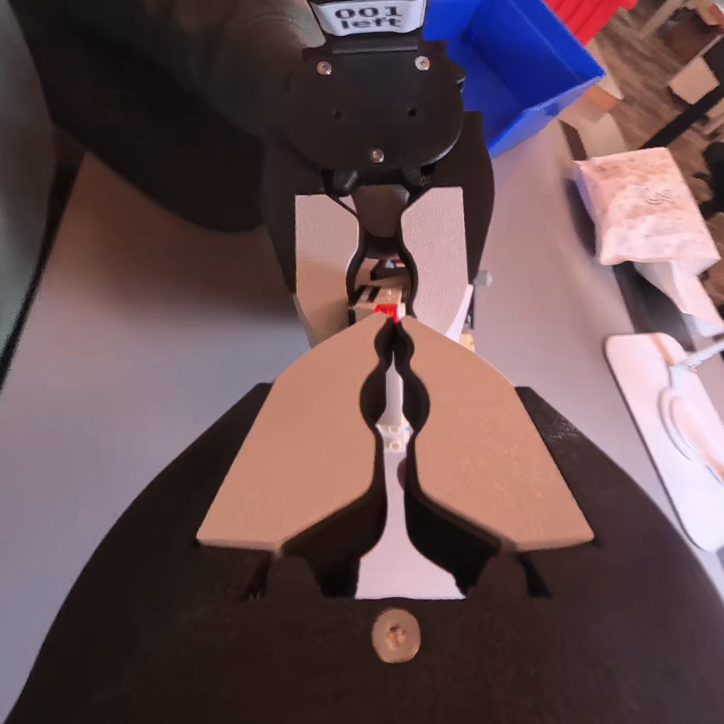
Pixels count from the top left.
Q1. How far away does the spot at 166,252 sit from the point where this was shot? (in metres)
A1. Estimated at 0.27 metres.

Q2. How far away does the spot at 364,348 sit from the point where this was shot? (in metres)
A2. Estimated at 0.11 metres.

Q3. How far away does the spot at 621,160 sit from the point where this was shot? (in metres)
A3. Estimated at 0.54 metres.

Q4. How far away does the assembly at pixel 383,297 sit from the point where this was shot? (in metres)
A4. Estimated at 0.16 metres.

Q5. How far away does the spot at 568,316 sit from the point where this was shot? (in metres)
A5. Estimated at 0.43 metres.

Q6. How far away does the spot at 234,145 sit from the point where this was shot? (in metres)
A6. Estimated at 0.30 metres.

